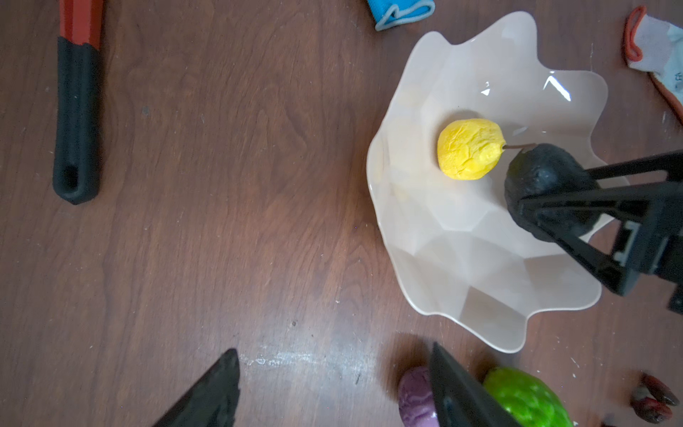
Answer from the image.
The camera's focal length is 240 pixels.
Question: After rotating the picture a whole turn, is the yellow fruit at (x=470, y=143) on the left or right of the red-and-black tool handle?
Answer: right

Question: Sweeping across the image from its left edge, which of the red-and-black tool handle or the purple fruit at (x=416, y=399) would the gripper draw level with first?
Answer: the red-and-black tool handle

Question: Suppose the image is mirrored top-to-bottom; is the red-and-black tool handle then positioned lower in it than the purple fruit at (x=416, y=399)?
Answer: yes

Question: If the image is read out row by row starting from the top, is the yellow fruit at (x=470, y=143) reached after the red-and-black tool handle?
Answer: yes

